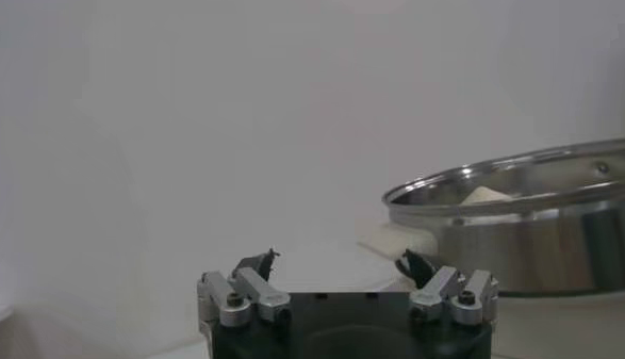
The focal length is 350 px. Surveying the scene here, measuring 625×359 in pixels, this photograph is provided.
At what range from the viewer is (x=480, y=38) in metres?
0.724

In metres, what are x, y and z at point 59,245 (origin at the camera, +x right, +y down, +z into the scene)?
(-0.445, 0.116, 0.623)

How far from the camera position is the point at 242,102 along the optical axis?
0.657 metres

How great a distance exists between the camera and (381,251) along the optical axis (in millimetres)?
301

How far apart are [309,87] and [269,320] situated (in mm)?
579

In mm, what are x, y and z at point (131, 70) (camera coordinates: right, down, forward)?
(-320, -192, 622)

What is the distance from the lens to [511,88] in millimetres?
738

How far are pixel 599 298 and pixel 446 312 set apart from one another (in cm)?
15.8

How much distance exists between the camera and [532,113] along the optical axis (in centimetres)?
74.8

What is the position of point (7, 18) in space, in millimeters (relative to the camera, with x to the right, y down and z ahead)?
(-501, -264, 584)

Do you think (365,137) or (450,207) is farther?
(365,137)

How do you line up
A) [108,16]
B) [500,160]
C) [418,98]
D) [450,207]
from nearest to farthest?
[450,207] → [500,160] → [108,16] → [418,98]

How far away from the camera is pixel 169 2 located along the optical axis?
625 millimetres

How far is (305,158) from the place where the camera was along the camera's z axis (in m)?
0.681

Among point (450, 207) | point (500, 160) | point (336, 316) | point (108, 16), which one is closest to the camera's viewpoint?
point (336, 316)

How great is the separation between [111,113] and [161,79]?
105mm

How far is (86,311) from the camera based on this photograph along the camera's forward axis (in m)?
0.636

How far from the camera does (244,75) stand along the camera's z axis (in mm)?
655

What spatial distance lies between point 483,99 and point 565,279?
0.582 meters

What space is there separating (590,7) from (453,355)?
96.2 cm

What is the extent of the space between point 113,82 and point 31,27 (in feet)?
0.490

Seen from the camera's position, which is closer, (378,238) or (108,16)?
(378,238)
